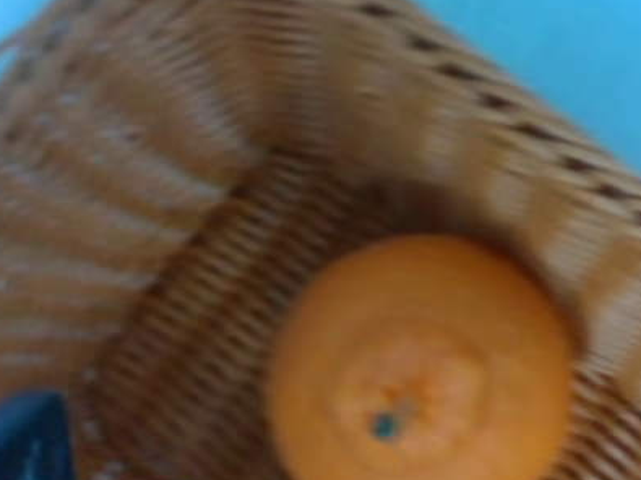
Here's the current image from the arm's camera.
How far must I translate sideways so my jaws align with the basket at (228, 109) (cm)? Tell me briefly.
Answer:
For the basket: 5.5 centimeters to the left.
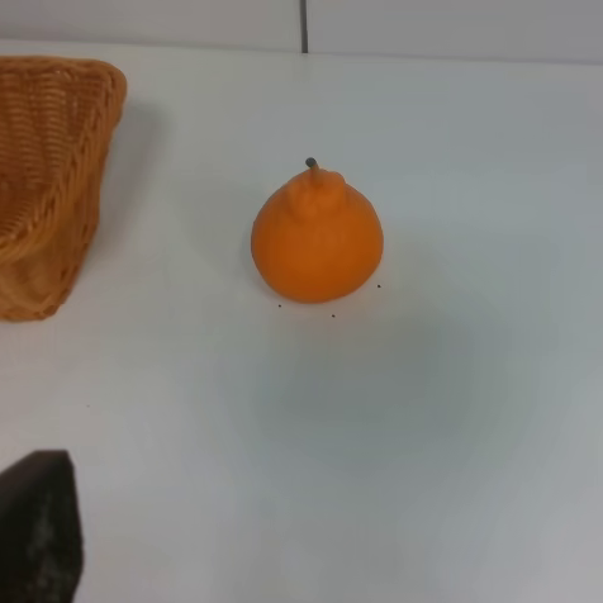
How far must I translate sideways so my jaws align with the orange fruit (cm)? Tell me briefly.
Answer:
For the orange fruit: 1.8 centimeters to the left.
